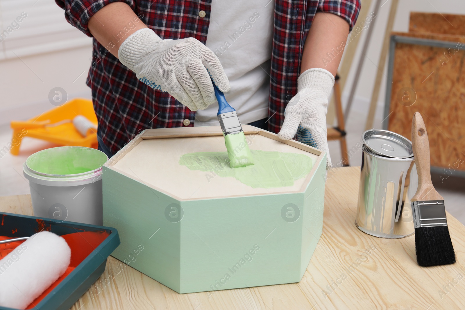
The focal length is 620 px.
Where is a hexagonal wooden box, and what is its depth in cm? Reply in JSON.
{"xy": [209, 214], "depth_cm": 88.4}
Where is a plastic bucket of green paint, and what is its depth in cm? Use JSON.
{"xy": [66, 183], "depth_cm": 95.5}
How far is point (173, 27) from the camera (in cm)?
110.2
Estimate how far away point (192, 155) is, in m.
1.014
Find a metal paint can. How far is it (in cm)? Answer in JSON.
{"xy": [386, 185], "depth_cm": 99.5}
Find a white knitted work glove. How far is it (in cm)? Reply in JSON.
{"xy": [175, 67], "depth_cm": 99.5}
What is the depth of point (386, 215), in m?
1.027
